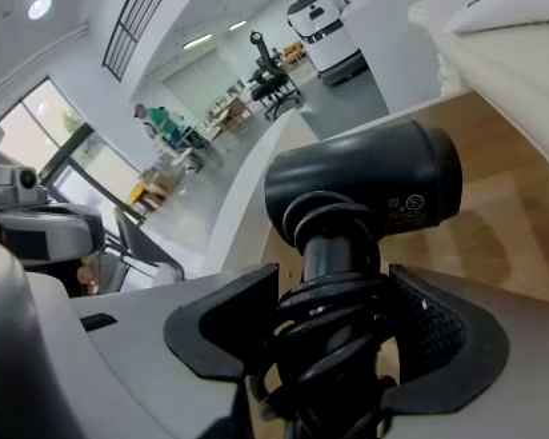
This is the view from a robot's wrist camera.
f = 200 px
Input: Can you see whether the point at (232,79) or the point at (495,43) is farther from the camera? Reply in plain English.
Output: It would be the point at (232,79).
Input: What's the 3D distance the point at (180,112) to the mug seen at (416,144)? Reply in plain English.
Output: I'd need a view that shows the mug, and this one doesn't.
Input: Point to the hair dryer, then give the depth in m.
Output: (363,178), 0.10 metres
